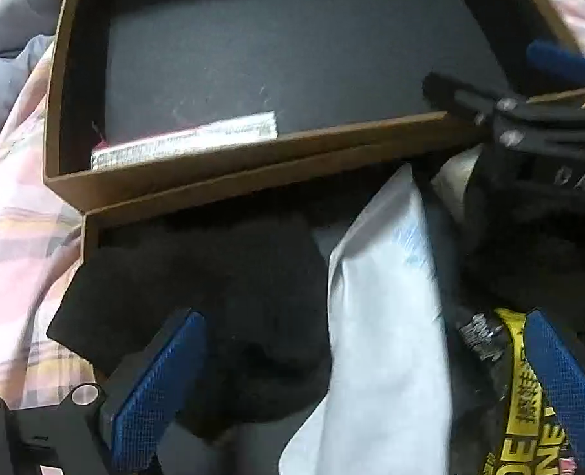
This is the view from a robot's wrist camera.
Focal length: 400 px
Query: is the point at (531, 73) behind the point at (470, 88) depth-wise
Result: Yep
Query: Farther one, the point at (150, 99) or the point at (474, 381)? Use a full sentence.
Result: Between the point at (474, 381) and the point at (150, 99), the one that lies farther from the camera is the point at (150, 99).
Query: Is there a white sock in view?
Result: Yep
